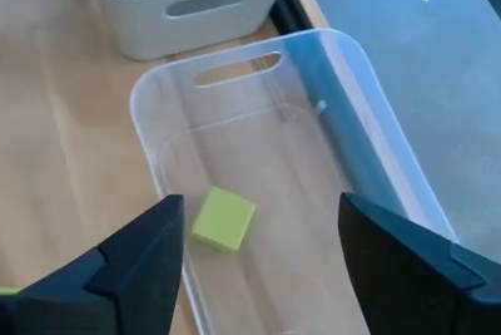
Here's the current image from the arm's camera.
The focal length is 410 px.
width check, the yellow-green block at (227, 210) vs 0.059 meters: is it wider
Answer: nope
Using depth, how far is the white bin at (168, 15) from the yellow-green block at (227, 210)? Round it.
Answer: about 0.13 meters
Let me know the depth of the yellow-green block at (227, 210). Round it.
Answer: about 0.26 meters
